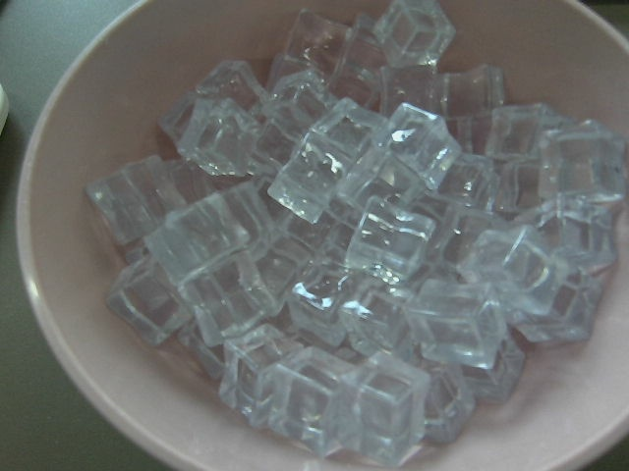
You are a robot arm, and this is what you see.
Q: Give me the difference in range between the surface at (306, 109) and the surface at (199, 431), the first being farther.
A: That's about 2.5 in.
Q: What distance is there between the surface at (317, 416) and the surface at (359, 158)?
A: approx 3.7 in
Q: Depth reading at the surface at (169, 190)?
A: Maybe 6.7 in.
Q: What distance is the surface at (317, 416) from the camera at?
A: Maybe 5.6 in.
